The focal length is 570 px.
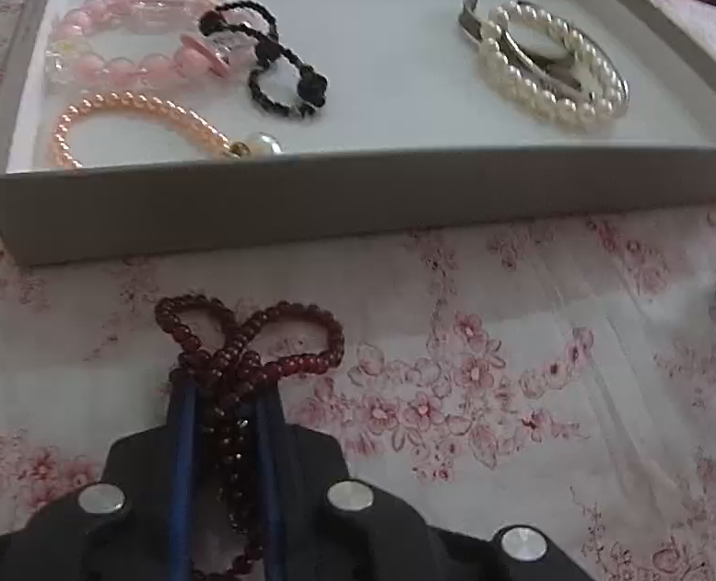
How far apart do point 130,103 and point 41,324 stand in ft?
0.294

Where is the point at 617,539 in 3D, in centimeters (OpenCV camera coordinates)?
(7.1, 6.3, 12.6)

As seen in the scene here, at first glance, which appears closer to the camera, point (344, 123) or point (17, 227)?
point (17, 227)

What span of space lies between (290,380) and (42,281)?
72mm

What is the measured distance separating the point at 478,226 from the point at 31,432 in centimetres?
14.1

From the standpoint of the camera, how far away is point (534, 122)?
0.220 m

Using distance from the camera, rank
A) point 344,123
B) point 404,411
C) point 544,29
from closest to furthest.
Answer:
point 404,411 < point 344,123 < point 544,29

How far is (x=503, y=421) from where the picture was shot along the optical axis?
14.0 centimetres

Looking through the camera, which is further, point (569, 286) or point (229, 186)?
point (569, 286)

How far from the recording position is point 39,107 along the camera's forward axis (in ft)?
0.542

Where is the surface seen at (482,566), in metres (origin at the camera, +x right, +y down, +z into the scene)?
(0.020, 0.039, 0.073)

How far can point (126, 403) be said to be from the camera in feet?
0.399

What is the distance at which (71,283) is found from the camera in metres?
0.136

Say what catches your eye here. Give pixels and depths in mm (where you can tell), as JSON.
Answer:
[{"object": "grey tray", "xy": [373, 203], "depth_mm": 152}, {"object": "dark red bead strand", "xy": [246, 338]}]

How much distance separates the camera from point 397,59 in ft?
0.750

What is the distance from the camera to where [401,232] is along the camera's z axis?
6.65 inches

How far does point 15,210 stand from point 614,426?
6.59 inches

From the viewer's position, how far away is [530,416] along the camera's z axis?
14.2cm
